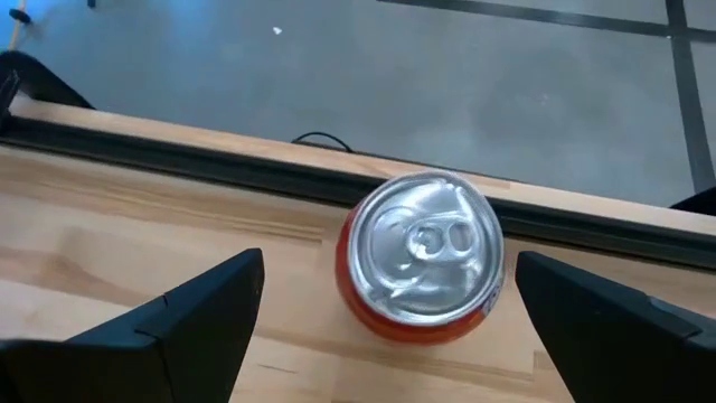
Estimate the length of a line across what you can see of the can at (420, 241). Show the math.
Actual size ≈ 6.0 cm
Edge pixels: (420, 172), (420, 343)
Size in pixels = 343 - 172 = 171 px
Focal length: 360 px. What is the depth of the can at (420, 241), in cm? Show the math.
Distance from the camera = focal length × actual size / size in pixels = 360 × 6.0 / 171 = 12.6 cm
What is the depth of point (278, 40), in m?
1.50
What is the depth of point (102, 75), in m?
1.46
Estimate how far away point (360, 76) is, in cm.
140.3
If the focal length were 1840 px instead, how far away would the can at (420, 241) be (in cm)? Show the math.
Distance from the camera = focal length × actual size / size in pixels = 1840 × 6.0 / 171 = 64.6 cm
